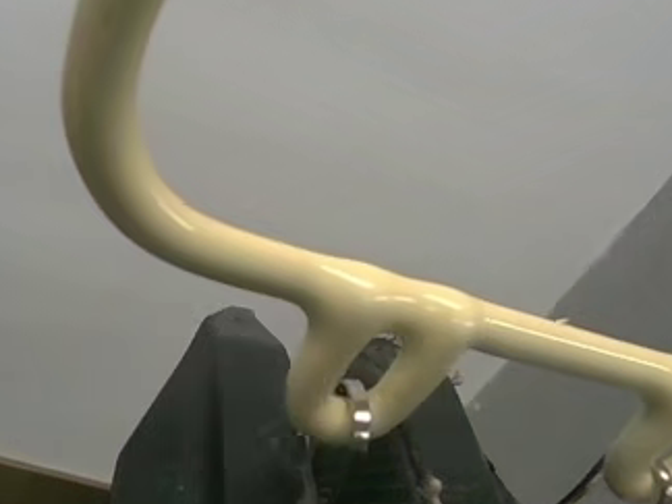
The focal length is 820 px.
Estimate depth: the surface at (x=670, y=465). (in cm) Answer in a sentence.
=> From the lens, the surface at (x=670, y=465) is about 9.3 centimetres away.
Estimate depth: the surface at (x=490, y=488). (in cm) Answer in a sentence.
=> The surface at (x=490, y=488) has a depth from the camera of 6.9 centimetres.
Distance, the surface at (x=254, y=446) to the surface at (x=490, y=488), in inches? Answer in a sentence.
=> A string stretched from the surface at (x=254, y=446) to the surface at (x=490, y=488) would measure 0.8 inches.
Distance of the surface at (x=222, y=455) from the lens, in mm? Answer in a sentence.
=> From where the picture was taken, the surface at (x=222, y=455) is about 64 millimetres away.
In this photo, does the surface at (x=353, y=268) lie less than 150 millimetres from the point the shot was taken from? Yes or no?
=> yes
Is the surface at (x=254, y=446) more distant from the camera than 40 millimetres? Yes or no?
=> yes
